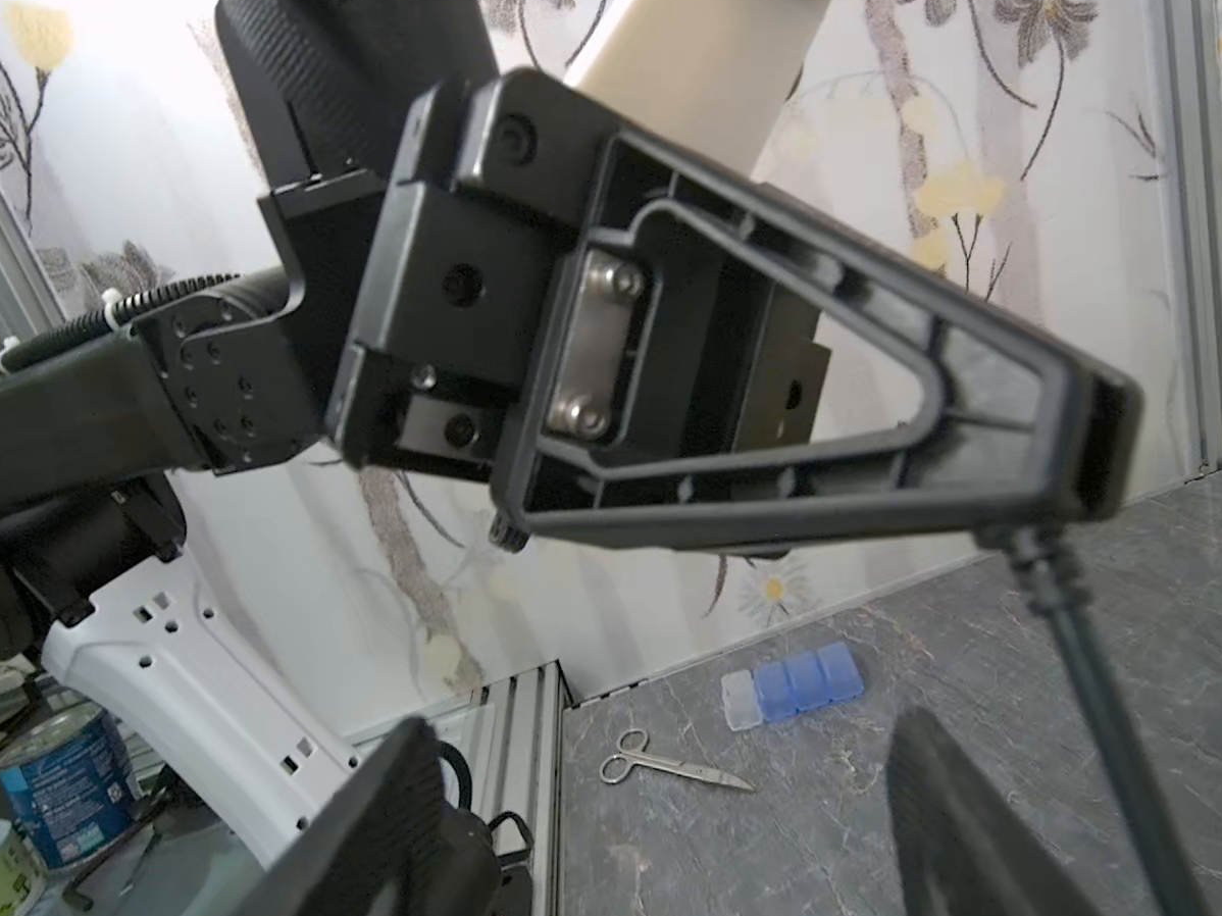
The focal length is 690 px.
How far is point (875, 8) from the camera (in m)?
0.609
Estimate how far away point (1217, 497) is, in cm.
65.1
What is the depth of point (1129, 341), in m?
0.707
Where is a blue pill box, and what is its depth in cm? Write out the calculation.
Position in the image: (798, 682)
Opposite edges: (722, 708), (859, 667)
Span in pixels = sqrt((859 - 722)^2 + (708 - 667)^2) = 143 px
Physical span: about 12.0 cm
Distance = focal length * physical span / span in pixels = 690 * 12.0 / 143 = 57.9 cm
